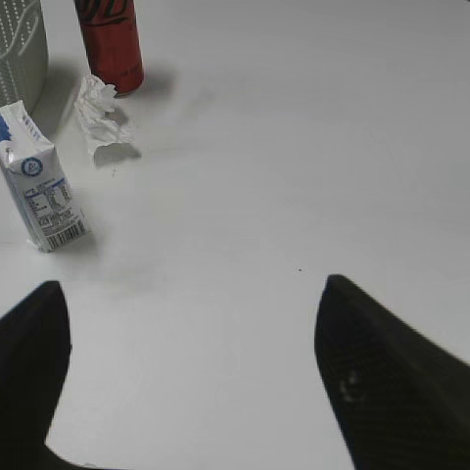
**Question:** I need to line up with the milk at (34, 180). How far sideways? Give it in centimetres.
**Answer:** left by 11.2 cm

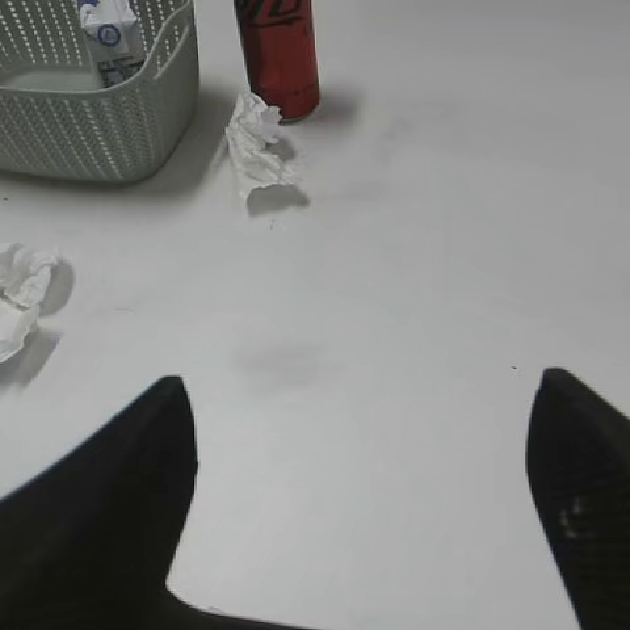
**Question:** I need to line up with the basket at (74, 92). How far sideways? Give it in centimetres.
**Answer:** left by 18.0 cm

